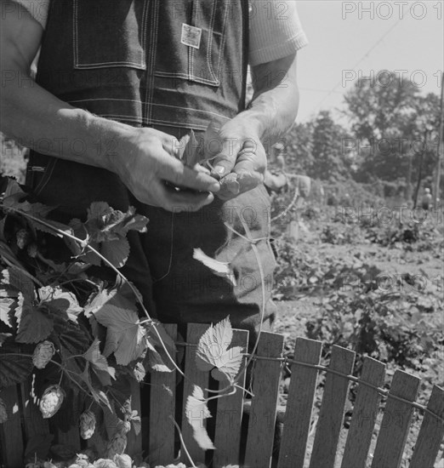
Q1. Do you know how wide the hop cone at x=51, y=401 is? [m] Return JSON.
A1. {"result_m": 0.04}

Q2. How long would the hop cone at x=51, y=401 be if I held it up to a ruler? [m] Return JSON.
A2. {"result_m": 0.06}

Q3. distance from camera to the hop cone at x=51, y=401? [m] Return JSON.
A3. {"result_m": 1.50}

